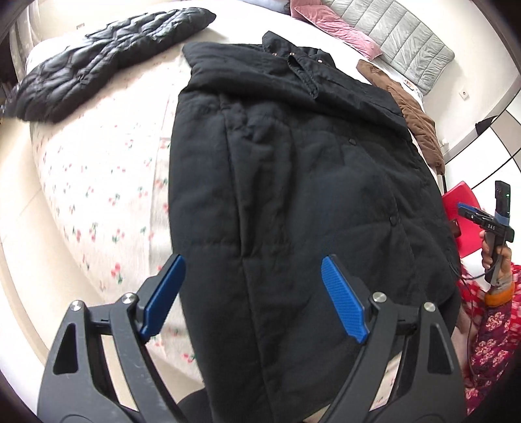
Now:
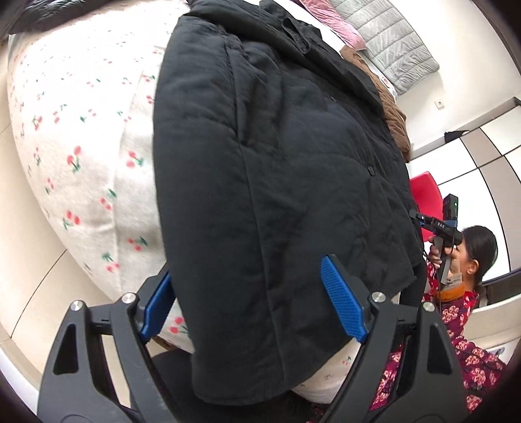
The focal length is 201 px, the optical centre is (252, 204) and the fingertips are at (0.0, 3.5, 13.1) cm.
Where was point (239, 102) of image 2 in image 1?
[241, 209]
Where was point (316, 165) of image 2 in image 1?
[323, 250]
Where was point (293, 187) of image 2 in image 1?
[296, 280]
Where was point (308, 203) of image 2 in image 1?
[310, 292]
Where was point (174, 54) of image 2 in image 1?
[177, 159]
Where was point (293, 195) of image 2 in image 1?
[295, 289]
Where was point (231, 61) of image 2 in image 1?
[231, 154]
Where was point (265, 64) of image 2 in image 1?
[272, 134]
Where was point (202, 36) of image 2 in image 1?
[201, 123]
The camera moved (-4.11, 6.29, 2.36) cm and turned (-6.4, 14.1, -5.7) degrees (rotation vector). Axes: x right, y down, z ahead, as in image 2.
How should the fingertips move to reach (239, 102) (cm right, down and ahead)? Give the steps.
In image 1: (241, 209)
Lens distortion: too large to triangulate
Depth by eye ≈ 14.1 cm
Right of the camera ≈ -1.1 cm
Down from the camera ≈ -8.0 cm
From the fingertips = (right, down, depth) − fingertips = (-1.1, -8.0, 14.1) − (0.0, 3.5, 13.1) = (-1.1, -11.5, 1.0) cm
Is that point where the fingertips would close? no
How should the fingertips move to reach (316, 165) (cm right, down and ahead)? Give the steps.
In image 1: (323, 250)
Lens distortion: too large to triangulate
Depth by eye ≈ 16.8 cm
Right of the camera ≈ 5.6 cm
Down from the camera ≈ -3.5 cm
From the fingertips = (right, down, depth) − fingertips = (5.6, -3.5, 16.8) − (0.0, 3.5, 13.1) = (5.6, -7.0, 3.7) cm
Is that point where the fingertips would close? no
